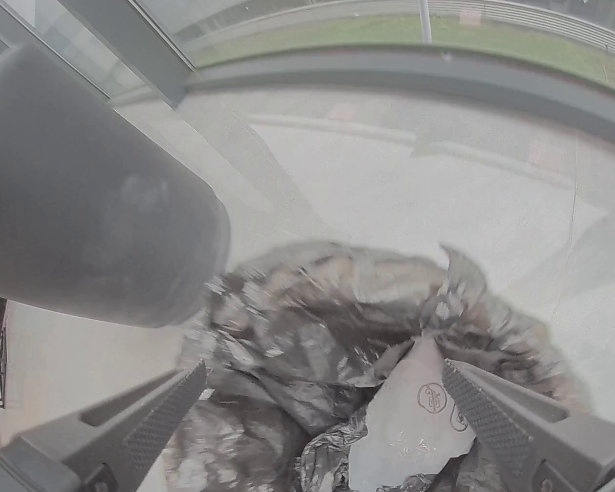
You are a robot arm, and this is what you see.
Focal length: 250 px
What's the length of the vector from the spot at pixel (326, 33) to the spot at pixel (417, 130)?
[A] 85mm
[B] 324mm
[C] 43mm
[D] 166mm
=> B
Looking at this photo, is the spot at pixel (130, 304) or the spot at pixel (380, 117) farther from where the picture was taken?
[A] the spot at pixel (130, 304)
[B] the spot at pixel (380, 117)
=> B
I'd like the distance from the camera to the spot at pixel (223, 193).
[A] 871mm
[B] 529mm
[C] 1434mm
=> B
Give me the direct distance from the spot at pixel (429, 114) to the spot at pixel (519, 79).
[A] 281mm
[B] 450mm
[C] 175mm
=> C
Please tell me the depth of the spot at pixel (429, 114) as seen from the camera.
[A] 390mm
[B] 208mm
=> A
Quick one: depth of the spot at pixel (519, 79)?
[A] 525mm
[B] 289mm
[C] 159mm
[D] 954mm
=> B
